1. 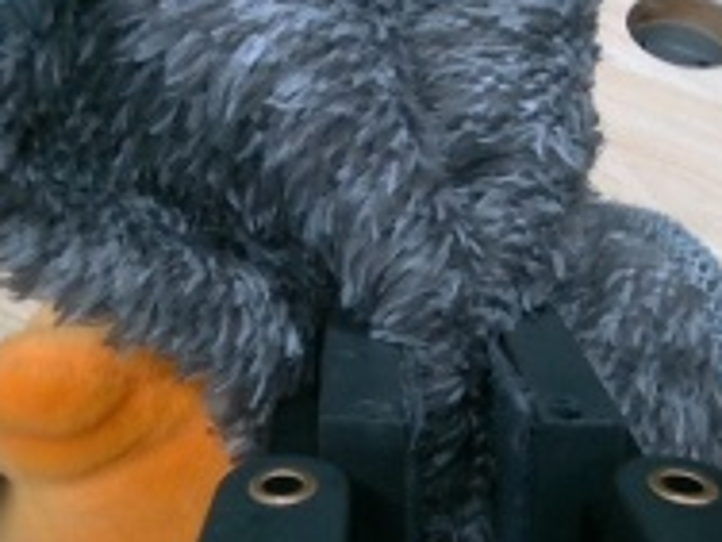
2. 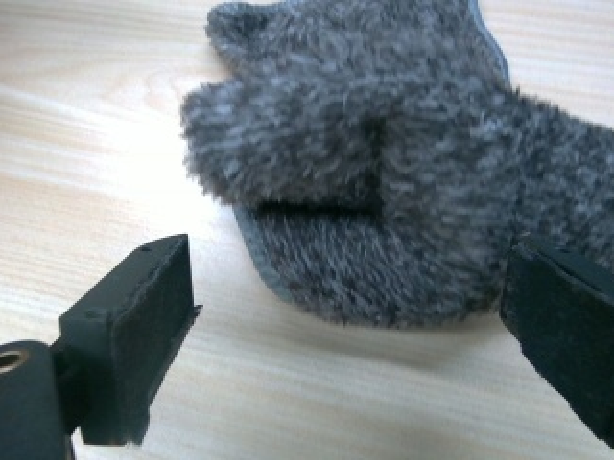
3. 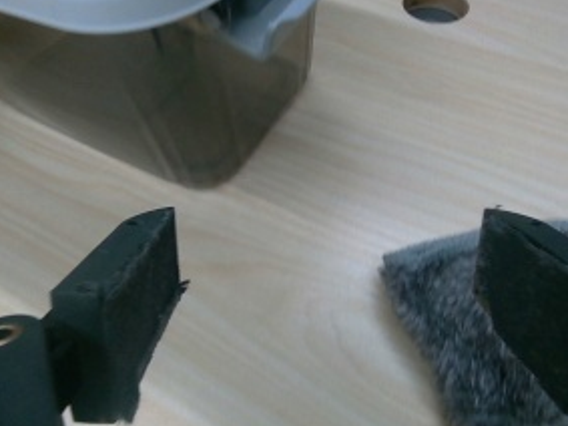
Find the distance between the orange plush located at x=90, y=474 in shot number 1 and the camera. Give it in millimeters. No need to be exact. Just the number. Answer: 100
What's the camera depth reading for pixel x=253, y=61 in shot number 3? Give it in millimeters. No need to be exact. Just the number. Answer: 208
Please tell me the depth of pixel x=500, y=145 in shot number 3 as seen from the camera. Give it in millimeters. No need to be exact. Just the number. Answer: 252
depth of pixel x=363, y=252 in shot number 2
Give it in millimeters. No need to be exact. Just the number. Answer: 132
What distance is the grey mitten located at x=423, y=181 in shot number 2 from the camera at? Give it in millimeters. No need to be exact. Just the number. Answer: 102
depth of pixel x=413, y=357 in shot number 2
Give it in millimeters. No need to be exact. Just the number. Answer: 132
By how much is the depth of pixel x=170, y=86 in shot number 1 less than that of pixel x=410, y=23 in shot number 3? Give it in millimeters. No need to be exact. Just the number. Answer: 231
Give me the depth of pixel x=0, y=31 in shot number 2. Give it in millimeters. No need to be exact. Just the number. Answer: 229
